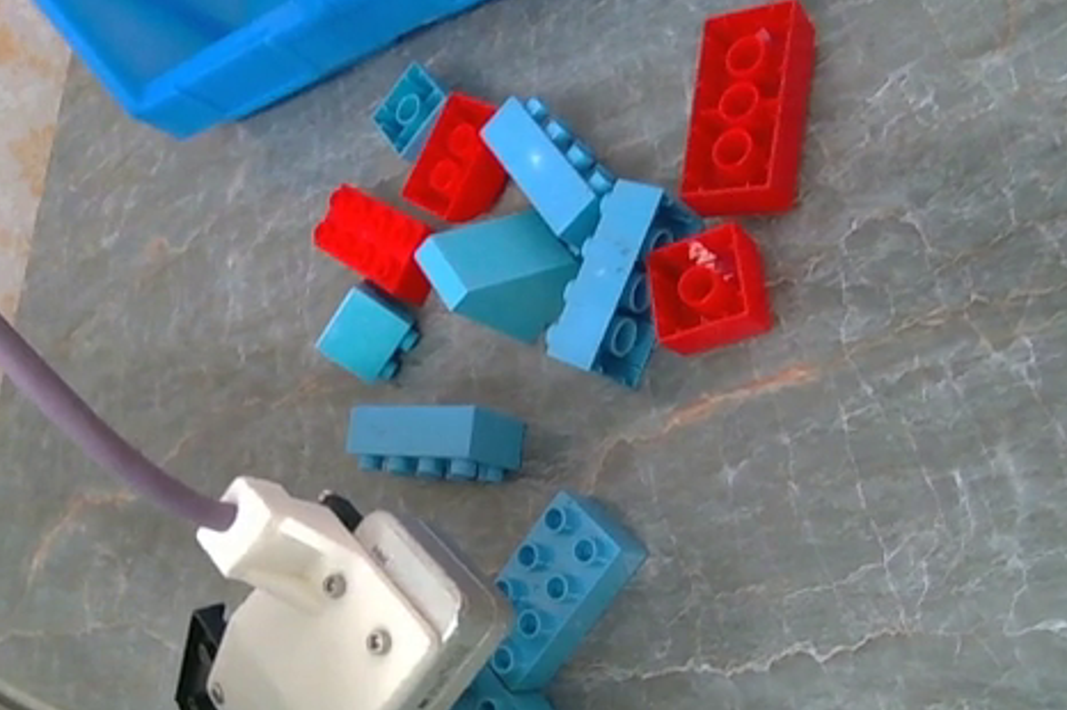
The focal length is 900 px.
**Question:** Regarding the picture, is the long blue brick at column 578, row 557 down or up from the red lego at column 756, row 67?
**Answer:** Down

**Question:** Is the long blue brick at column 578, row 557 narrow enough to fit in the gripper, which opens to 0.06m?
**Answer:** Yes

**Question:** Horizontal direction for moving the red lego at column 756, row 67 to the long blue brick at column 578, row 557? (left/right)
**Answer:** Left

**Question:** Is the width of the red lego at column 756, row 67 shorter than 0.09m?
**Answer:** Yes

